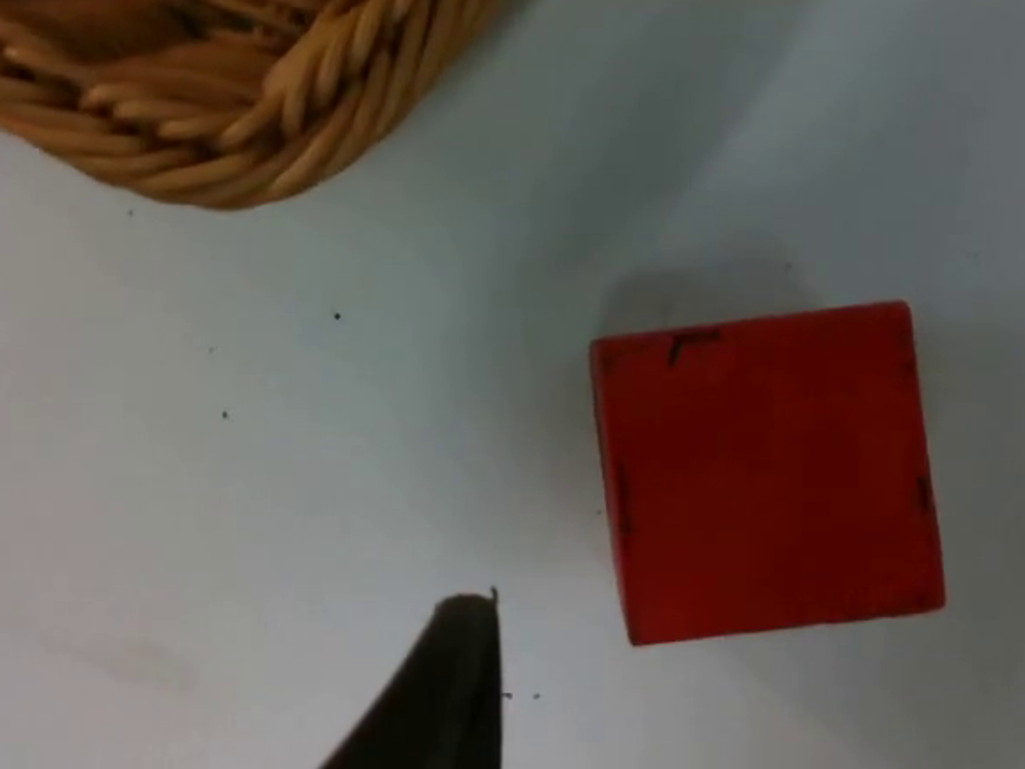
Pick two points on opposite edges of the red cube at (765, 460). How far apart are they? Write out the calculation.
Actual size ~ 4.8 cm
Opposite edges: (747, 318), (787, 628)
Size in the image = sqrt((787 - 747)**2 + (628 - 318)**2) = 313 px
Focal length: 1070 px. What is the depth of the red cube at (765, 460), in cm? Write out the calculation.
Distance from the camera = focal length * actual size / size in the image = 1070 * 4.8 / 313 = 16.4 cm
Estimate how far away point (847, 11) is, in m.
0.218
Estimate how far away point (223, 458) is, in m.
0.217
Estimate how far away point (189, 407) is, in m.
0.217
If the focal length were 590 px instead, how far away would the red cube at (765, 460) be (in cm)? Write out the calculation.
Distance from the camera = focal length * actual size / size in the image = 590 * 4.8 / 313 = 9.0 cm
